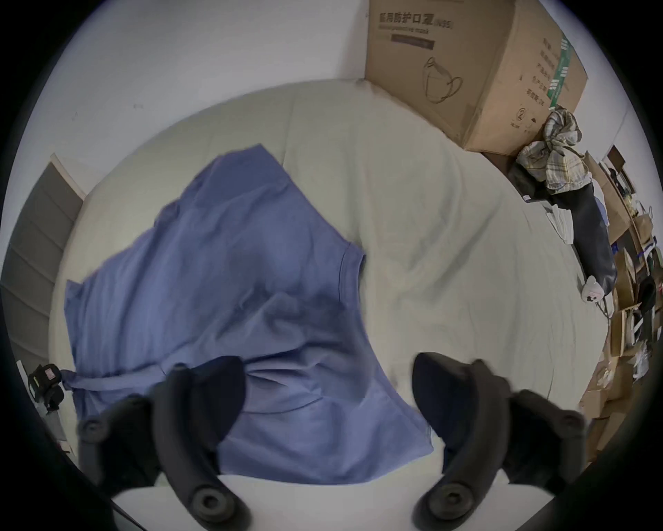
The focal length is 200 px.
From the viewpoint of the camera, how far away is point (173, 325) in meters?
0.167

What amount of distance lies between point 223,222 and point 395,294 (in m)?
0.219

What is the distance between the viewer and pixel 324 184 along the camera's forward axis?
244 millimetres

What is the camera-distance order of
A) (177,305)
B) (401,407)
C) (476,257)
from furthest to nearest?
(476,257) > (177,305) > (401,407)

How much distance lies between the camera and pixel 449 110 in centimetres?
30.4

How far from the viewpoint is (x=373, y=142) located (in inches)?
11.59

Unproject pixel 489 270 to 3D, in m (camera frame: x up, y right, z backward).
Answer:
(-0.005, 0.199, -0.196)

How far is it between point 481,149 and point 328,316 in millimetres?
503

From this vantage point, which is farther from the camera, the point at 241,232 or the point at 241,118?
the point at 241,118

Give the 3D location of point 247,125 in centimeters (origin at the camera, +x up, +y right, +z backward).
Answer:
(31.3, -18.7, -34.0)

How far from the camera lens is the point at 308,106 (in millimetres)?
375

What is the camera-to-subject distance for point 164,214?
0.235 meters

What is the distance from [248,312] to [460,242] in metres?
0.254

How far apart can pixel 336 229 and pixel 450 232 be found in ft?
0.477

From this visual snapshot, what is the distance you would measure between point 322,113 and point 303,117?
4.4 centimetres

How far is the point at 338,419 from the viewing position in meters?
0.136

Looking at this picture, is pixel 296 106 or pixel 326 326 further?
pixel 296 106

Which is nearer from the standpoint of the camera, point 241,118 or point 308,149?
point 308,149

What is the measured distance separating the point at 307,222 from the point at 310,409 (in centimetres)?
19.0

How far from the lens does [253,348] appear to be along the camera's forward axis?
16.2cm

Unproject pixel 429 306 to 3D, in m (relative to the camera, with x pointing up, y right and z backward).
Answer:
(-0.040, 0.098, -0.179)

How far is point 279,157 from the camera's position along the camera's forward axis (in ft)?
0.901

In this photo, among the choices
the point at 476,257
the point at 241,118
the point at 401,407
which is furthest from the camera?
the point at 241,118
